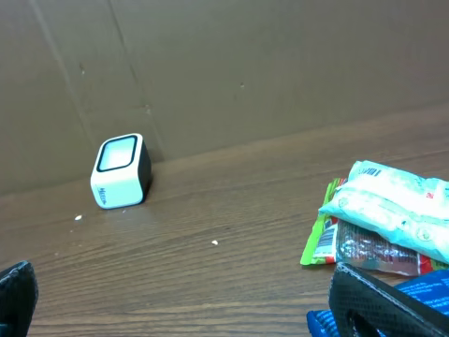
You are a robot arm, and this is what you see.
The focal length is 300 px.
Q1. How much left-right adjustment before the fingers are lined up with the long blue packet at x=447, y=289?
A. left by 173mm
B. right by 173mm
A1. B.

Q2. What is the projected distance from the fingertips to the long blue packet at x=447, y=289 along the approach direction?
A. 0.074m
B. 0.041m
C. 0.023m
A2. A.

